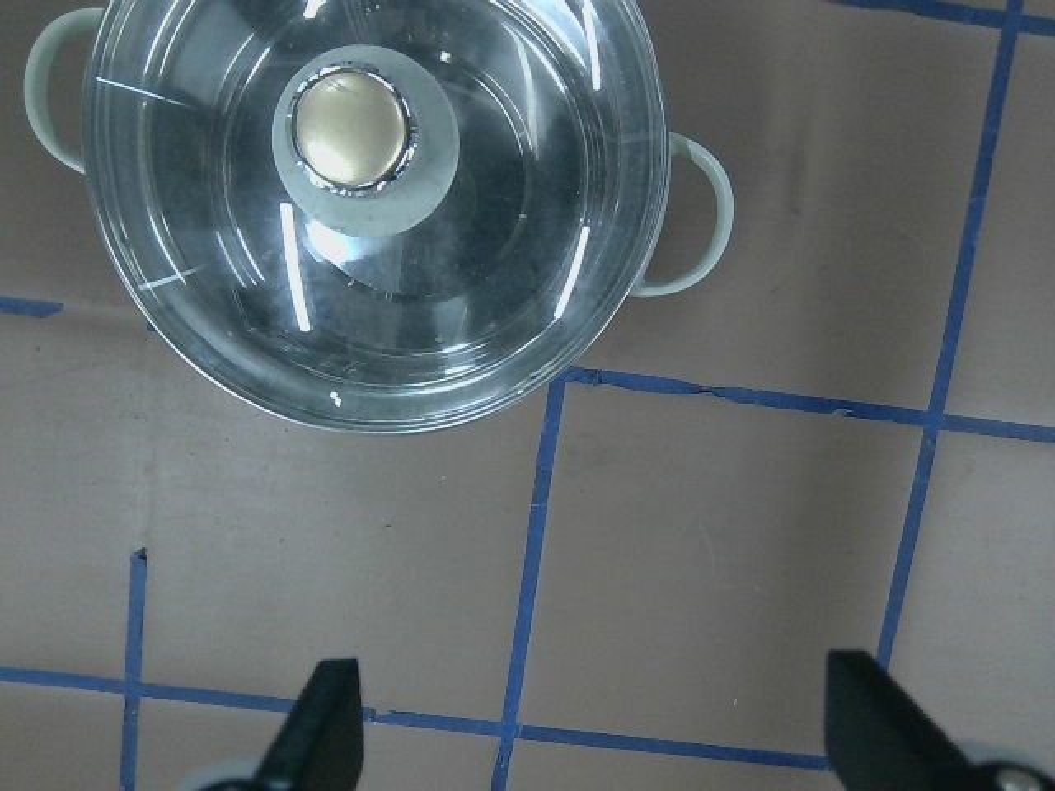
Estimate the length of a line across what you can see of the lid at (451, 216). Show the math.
Real span ≈ 23.8 cm
Opposite edges: (99, 216), (661, 216)
Span in pixels = 661 - 99 = 562 px
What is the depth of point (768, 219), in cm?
45.4
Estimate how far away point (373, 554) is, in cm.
48.1
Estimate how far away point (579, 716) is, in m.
0.50
